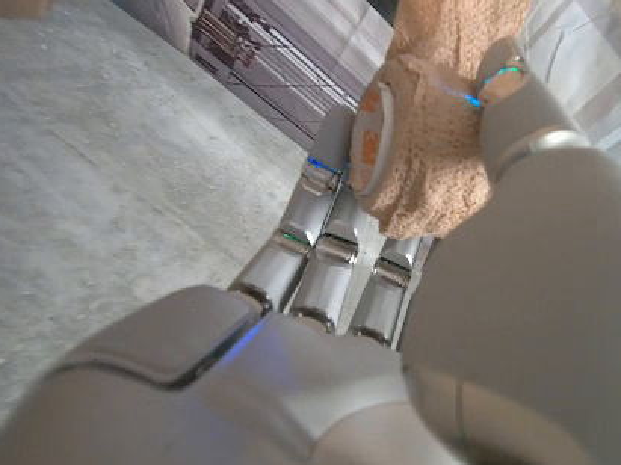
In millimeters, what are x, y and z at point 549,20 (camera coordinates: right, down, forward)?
(310, -257, 398)

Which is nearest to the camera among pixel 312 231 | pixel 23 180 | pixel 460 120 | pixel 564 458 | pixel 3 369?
pixel 564 458

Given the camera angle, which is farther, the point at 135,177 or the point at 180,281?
the point at 135,177

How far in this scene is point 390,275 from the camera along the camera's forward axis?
132mm

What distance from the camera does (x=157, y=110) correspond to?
1.874ft

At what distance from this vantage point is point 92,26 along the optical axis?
2.008 ft

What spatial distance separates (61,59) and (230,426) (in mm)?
592

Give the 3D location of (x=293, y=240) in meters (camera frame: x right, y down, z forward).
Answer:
(-0.005, 0.003, 0.122)

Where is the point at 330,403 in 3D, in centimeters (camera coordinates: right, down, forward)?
(0.4, 2.8, 5.7)

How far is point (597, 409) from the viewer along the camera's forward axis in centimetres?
3.6

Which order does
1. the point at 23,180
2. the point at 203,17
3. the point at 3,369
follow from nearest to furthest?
the point at 3,369
the point at 23,180
the point at 203,17

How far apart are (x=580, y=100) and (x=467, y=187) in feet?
1.58

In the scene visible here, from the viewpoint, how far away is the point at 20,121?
42.1 cm

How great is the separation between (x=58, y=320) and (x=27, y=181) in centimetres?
13.9

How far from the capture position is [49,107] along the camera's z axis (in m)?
0.45

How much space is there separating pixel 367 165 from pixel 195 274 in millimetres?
338

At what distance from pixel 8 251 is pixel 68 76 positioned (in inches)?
10.50

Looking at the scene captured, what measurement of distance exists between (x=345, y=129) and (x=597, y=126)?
494 mm

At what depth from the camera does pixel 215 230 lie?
1.563ft

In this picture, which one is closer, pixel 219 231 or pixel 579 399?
pixel 579 399

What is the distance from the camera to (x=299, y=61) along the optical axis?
50.5 cm

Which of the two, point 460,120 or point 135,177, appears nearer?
point 460,120

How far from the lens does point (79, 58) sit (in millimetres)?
542
